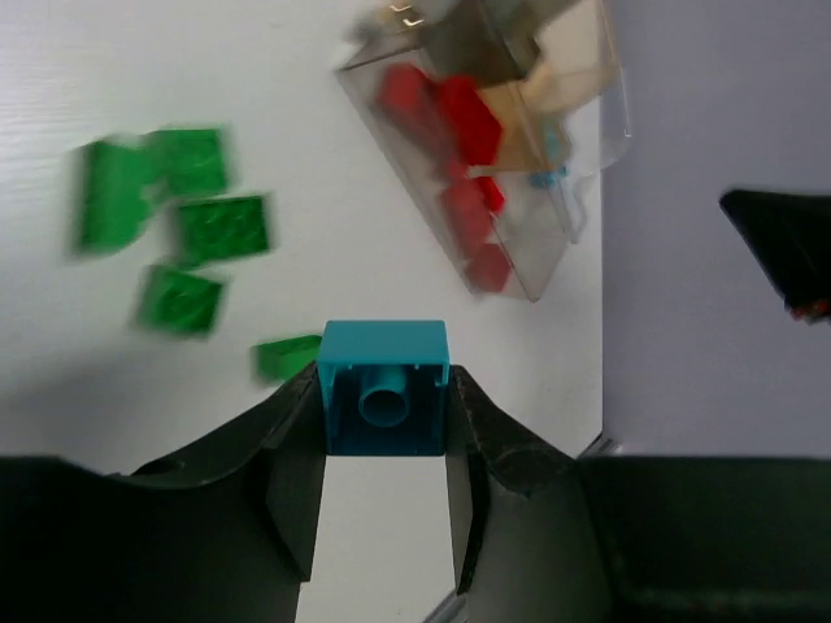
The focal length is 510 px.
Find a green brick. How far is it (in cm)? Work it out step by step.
Location: (179, 301)
Endpoints: (144, 293), (217, 311)
Span in pixels = √((217 − 144)² + (311 − 293)²) = 75 px
Physical span ≈ 3.4 cm
Depth = focal length × physical span / span in pixels = 510 × 3.4 / 75 = 23.1 cm
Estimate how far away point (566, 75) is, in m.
0.485
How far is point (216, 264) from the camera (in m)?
0.276
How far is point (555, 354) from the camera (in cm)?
58.8
